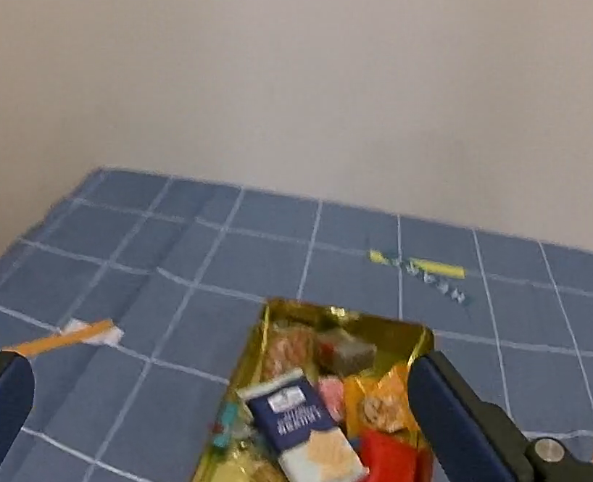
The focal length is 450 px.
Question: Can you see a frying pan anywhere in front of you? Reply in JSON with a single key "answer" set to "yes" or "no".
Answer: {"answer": "no"}

Question: What's the distance between the spot at (345, 11) and the orange packet @ (383, 398) in inches? Number only.
Answer: 18.8

Question: Determine the additional camera distance of the spot at (368, 266) over the blue checked cloth @ (151, 285). (in inches) Number only.
Answer: 3.1

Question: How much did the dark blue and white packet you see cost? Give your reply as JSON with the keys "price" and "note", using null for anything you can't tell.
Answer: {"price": null, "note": "I can't tell what the packet cost from the photo."}

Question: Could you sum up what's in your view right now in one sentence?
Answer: A gold-coloured container full of assorted wrapped packets sits on a blue cloth with a pale grid pattern, with a few narrow strips lying around it and a plain pale wall behind.

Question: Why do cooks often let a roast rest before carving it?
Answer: Resting lets the juices settle back into the meat, so less runs out when it's cut.

